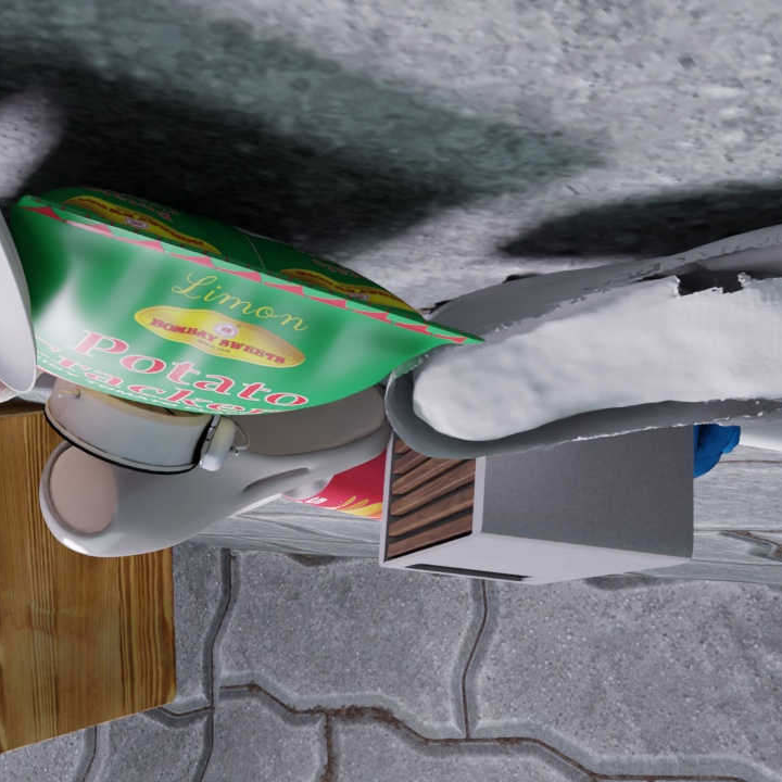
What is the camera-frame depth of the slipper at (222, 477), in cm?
67.3
